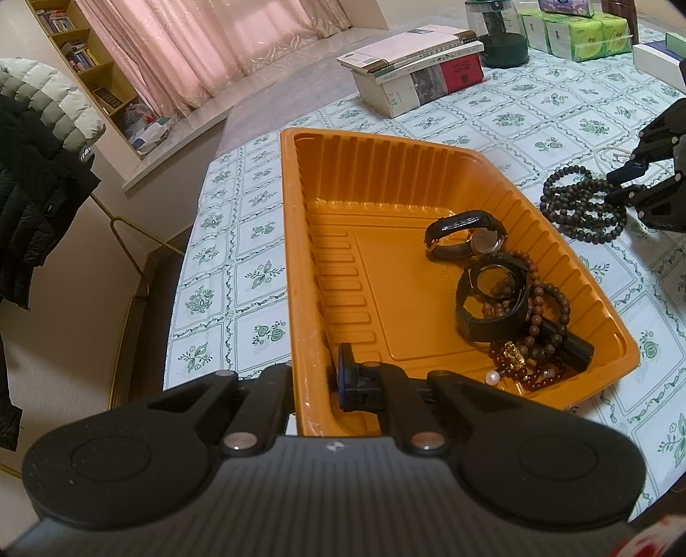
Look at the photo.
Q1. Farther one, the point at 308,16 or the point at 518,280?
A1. The point at 308,16 is the more distant one.

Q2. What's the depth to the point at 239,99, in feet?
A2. About 4.1 ft.

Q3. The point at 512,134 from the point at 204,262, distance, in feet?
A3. I get 1.5 ft.

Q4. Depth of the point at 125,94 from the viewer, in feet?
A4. Maybe 5.2 ft.

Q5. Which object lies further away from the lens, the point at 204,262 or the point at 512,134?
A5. The point at 204,262 is the farther one.

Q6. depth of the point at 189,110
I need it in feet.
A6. The camera is 5.6 ft from the point at 189,110.

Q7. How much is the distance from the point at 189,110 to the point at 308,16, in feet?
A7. Somewhere around 3.2 ft.

